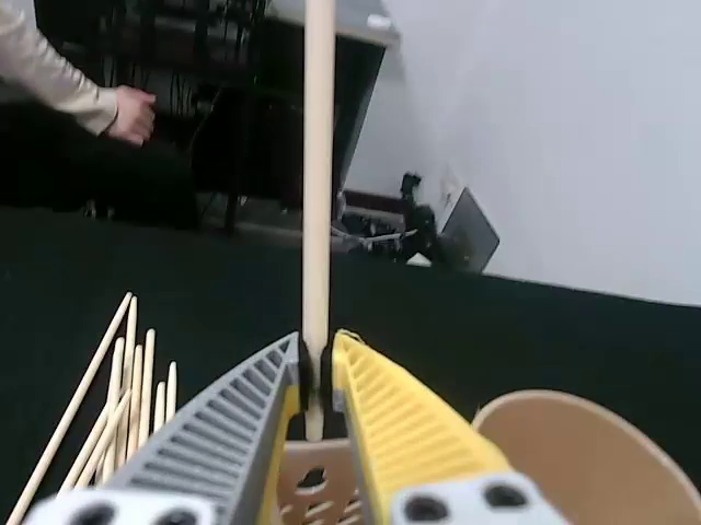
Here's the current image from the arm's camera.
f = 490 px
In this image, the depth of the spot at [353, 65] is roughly 161 centimeters.
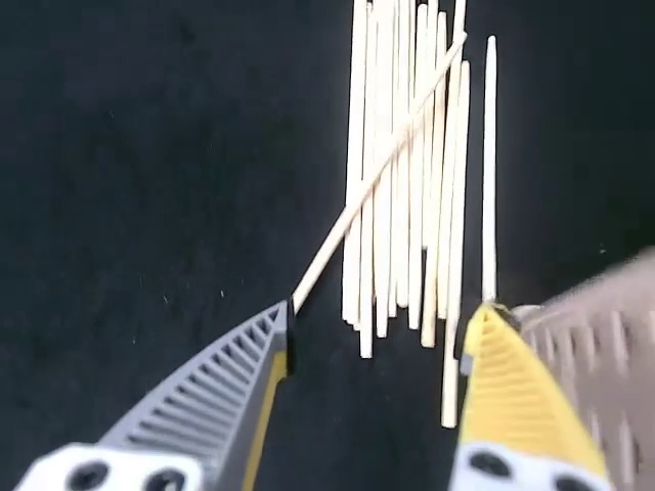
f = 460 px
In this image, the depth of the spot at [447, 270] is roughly 22 centimeters.
